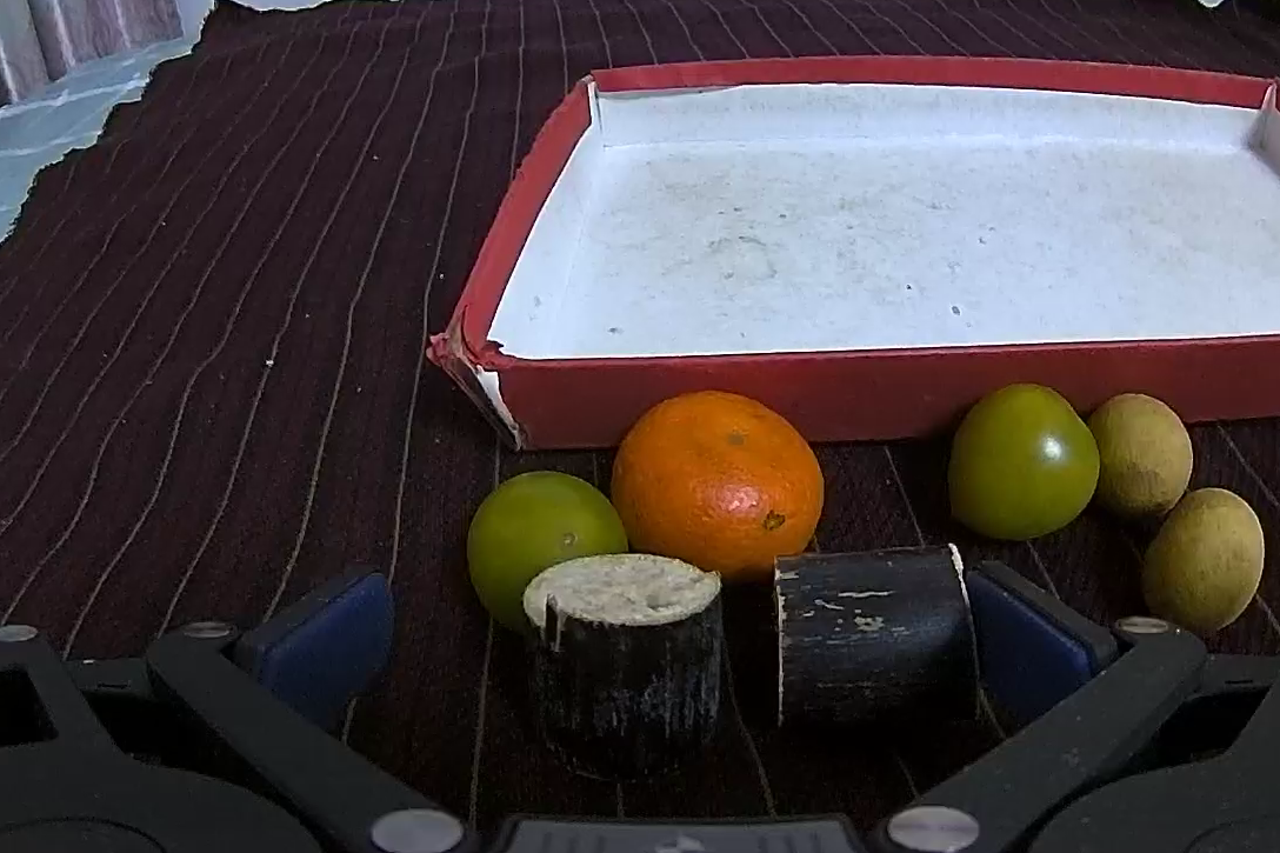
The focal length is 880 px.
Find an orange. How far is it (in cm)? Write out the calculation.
Pixel: (715, 484)
Edge pixels: (618, 452), (820, 512)
Size in the image = √((820 - 618)² + (512 - 452)²) = 211 px
True size ≈ 4.3 cm
Distance = focal length × true size / size in the image = 880 × 4.3 / 211 = 17.9 cm
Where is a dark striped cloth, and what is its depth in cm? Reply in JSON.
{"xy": [179, 404], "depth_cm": 24.3}
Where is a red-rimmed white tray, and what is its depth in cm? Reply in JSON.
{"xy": [859, 245], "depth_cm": 28.6}
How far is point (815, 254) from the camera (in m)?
0.283
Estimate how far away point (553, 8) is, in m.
0.566
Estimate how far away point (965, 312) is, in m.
0.252
